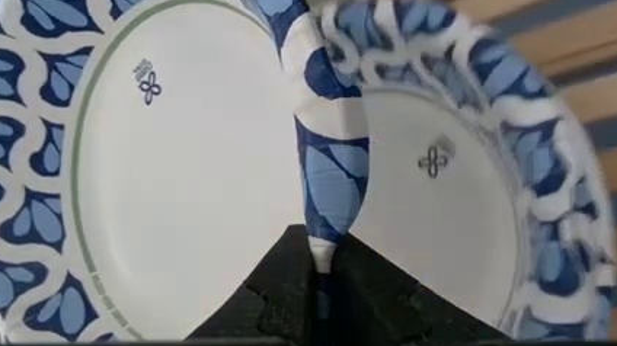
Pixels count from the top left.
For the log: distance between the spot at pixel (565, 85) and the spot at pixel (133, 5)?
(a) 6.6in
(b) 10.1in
a
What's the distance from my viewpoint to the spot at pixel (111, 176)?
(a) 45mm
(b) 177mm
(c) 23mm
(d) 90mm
b
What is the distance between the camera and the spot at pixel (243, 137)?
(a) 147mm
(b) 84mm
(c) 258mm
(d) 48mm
a
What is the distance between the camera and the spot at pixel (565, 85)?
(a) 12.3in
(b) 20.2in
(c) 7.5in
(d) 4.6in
c
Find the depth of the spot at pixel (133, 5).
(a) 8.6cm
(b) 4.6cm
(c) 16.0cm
c
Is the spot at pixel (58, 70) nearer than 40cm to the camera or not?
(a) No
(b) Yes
b
